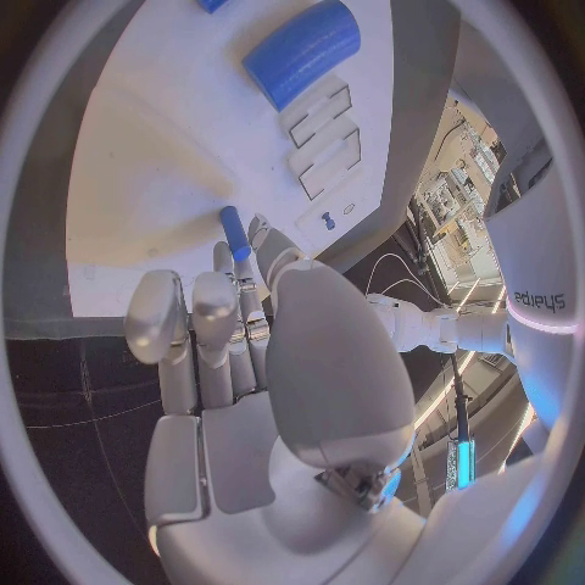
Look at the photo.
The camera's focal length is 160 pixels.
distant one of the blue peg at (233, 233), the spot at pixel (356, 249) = spot at pixel (356, 249)
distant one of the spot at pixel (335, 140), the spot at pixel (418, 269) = spot at pixel (418, 269)
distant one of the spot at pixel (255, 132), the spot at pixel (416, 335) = spot at pixel (416, 335)
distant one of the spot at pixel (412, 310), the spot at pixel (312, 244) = spot at pixel (412, 310)
